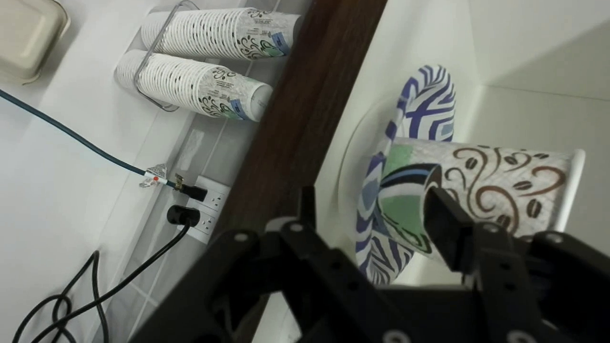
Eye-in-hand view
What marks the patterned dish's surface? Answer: Blue and white stripes
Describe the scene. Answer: A black gripper is at a paper cup lying on its side over a blue and white patterned dish. Across a dark brown strip, two stacks of paper cups lie on their sides. Black cords and a white outlet strip are also on that side.
From this vantage point, how far off is the point at [118, 114], in mm? Just the number. Answer: 753
Tell me the distance from the viewpoint to the point at [370, 190]. Use mm. Just the number. Answer: 173
The point at [291, 41] closer than the point at [221, 146]? Reply YES or NO. Answer: YES
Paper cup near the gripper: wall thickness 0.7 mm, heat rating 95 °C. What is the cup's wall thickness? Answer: 0.7 mm
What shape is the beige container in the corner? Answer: Rectangular with rounded corners
From where this photo was taken, how far away is the point at [84, 20], in mm? Just the number. Answer: 657
